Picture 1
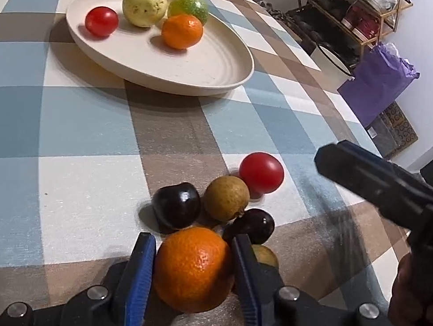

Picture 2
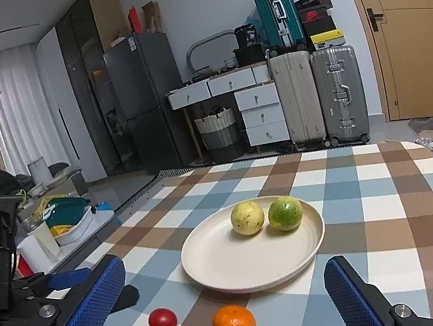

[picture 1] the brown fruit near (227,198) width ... 33 mm.
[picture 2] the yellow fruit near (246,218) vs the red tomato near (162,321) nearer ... The red tomato.
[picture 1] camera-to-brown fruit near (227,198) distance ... 180 mm.
